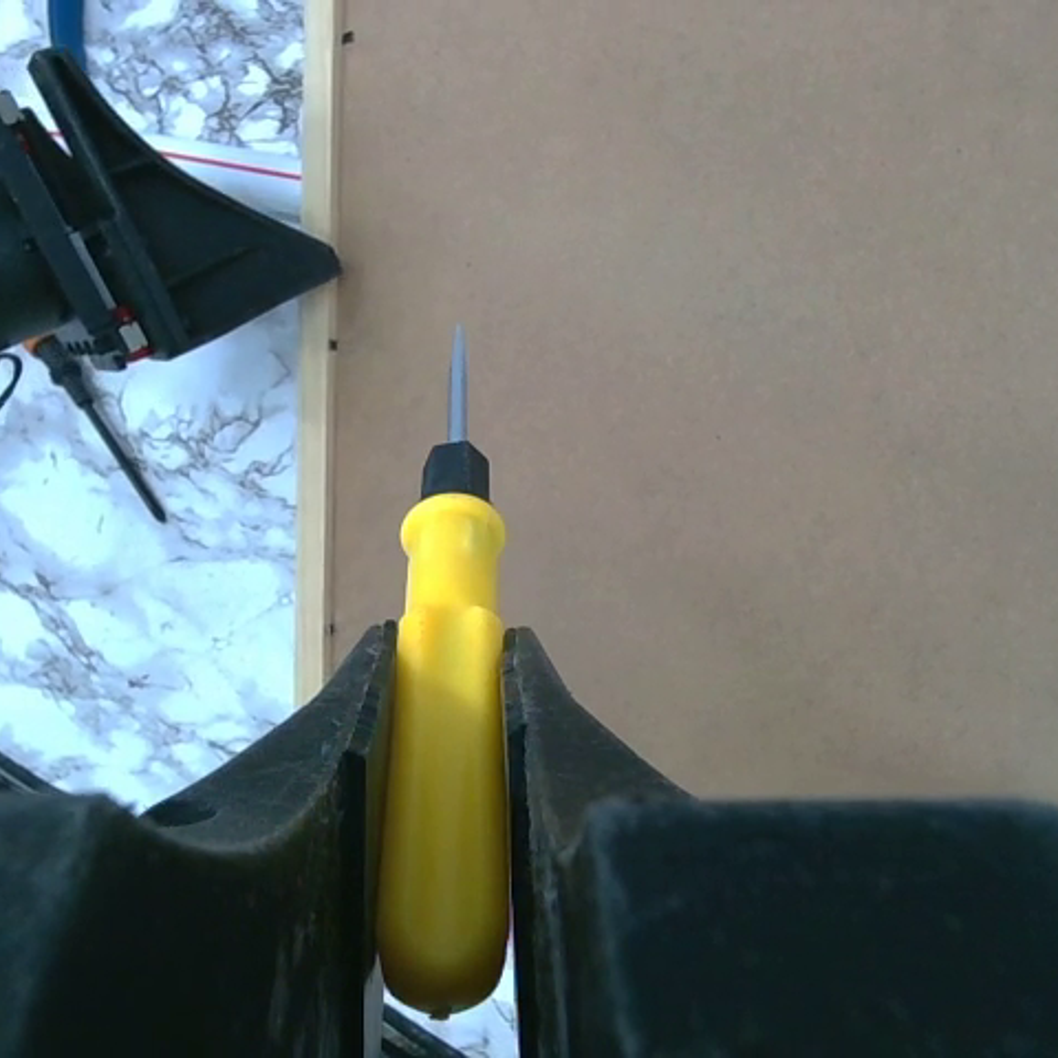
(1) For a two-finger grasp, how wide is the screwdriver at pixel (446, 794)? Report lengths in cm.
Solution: Approximately 1.5 cm
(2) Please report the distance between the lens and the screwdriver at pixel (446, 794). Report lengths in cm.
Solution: Approximately 10.7 cm
